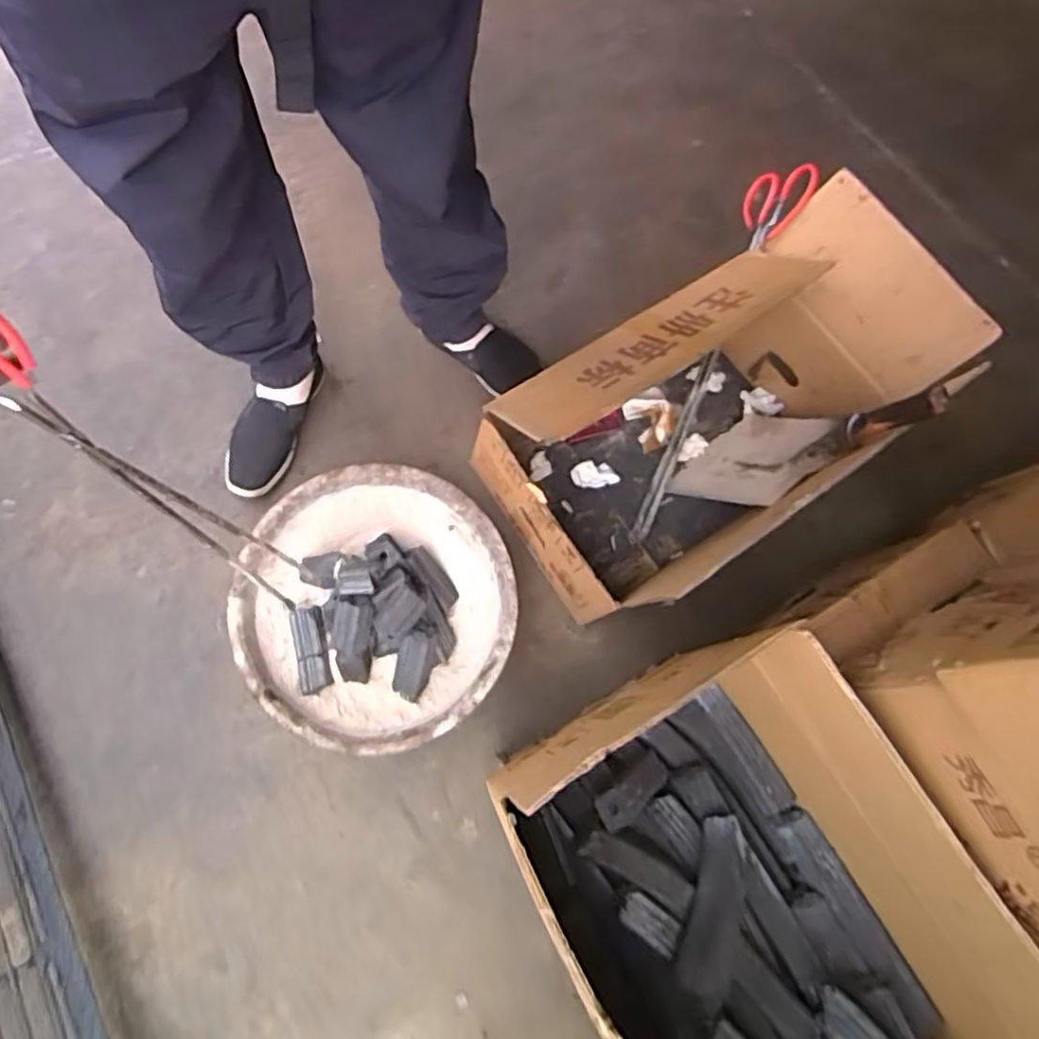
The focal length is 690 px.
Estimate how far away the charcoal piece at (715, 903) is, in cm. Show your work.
Endpoints: (734, 817), (697, 999)
Physical span: about 18.4 cm
Span in pixels = sqrt((734 - 697)^2 + (999 - 817)^2) = 186 px
Distance from the camera = focal length * physical span / span in pixels = 690 * 18.4 / 186 = 68.3 cm
